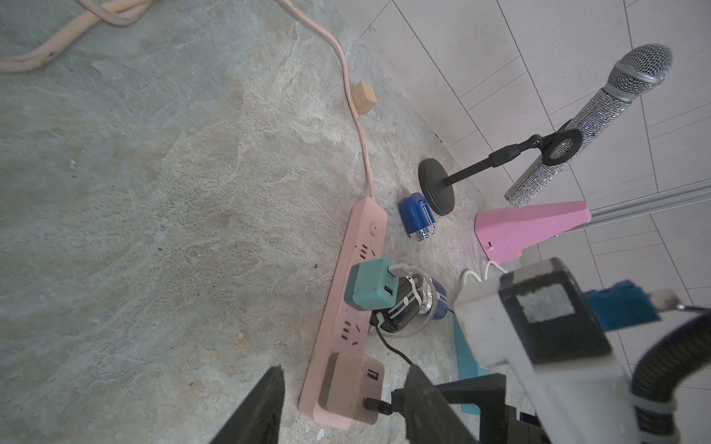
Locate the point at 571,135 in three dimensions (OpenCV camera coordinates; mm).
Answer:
(331, -134, 362)

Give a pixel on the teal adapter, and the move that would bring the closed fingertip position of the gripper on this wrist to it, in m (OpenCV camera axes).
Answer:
[370,286], offset (0.025, 0.000, 0.153)

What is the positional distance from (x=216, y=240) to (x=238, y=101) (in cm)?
14.3

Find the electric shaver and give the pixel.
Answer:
(400, 303)

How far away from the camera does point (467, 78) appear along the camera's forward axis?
0.533 m

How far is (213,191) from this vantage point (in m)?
0.215

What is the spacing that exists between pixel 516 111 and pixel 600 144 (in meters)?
0.225

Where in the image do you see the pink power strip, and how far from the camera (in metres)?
(359, 253), 0.287 metres

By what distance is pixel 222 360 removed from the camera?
0.600 ft

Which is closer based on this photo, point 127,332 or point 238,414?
point 238,414

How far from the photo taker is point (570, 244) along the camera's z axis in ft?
2.581

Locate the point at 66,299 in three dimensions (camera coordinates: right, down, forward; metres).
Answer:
(-0.158, 0.035, 0.141)

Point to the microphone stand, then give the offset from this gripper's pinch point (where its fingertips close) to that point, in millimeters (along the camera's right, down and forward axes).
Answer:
(437, 189), offset (181, -131, 392)

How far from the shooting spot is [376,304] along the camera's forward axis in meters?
0.253

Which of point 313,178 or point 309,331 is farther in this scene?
point 313,178

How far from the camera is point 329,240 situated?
28.6 cm

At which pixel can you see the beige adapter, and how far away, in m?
(348,387), 0.206 m

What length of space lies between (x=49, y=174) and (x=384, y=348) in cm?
31.2

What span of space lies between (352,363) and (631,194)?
0.933m

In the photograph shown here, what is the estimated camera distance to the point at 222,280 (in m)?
0.201

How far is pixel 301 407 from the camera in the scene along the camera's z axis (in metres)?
0.207

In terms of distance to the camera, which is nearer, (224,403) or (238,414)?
(238,414)
